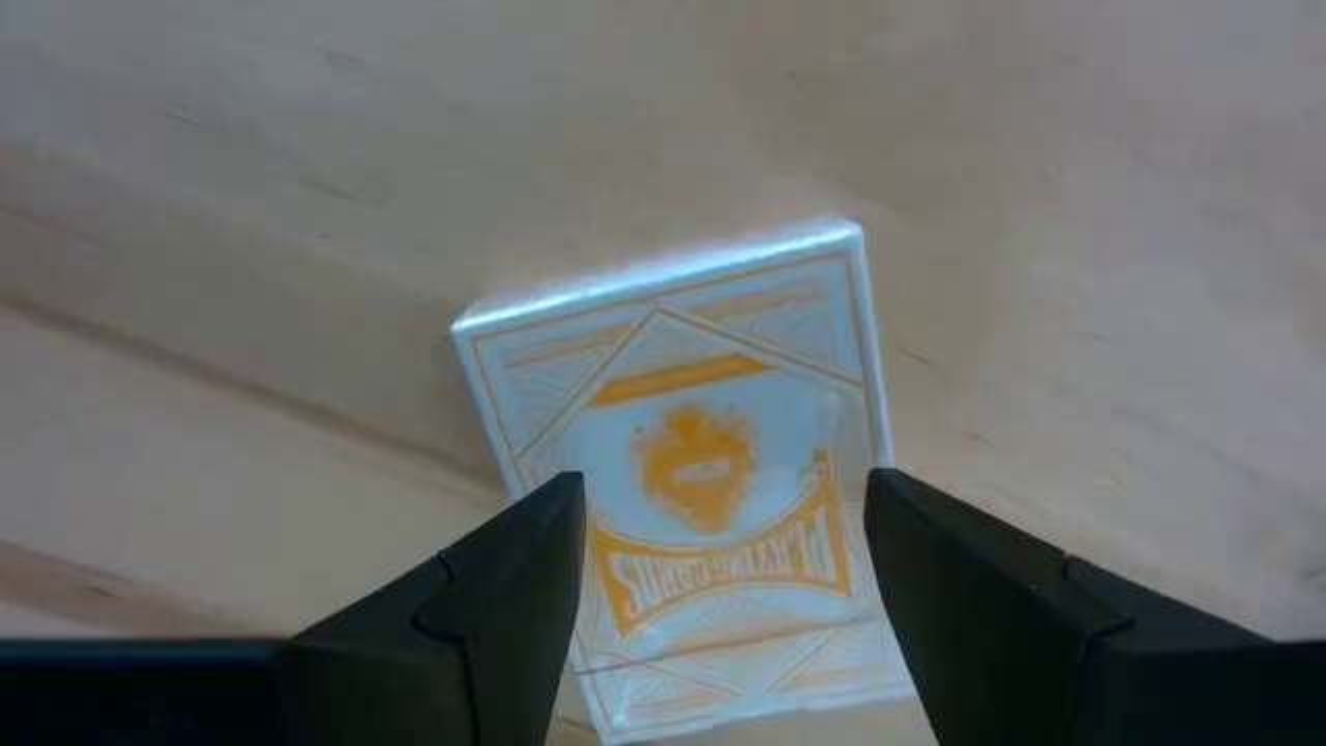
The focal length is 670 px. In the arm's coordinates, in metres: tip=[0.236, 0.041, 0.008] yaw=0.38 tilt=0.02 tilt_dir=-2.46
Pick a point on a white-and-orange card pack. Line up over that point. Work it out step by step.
White-and-orange card pack: pixel (674, 374)
Going straight down, the gripper lands at: (727, 469)
Gap right in the picture ≈ -0.009 m
Gap up in the picture ≈ 0.019 m
Picture right, in the arm's axes = (cos(yaw), sin(yaw)) = (cos(0.38), sin(0.38)) = (0.929, 0.371)
Picture up, in the arm's axes = (-sin(yaw), cos(yaw)) = (-0.371, 0.929)
Move = gap right * picture right + gap up * picture up = -0.009 * (0.929, 0.371) + 0.019 * (-0.371, 0.929) = (-0.015, 0.014) m
Target = tip + move = (0.236, 0.041) + (-0.015, 0.014) = (0.221, 0.055) m
Distance to move = sqrt((-0.015)^2 + 0.014^2) = 0.021 m
Already lined up (within 0.02 m)? 0.021 >= 0.02, so no
